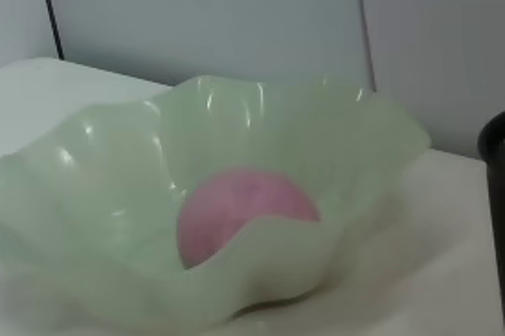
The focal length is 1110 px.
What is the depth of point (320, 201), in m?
0.570
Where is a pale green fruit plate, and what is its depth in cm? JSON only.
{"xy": [78, 208], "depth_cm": 58.5}
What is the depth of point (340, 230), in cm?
45.6
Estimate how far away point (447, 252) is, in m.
0.508
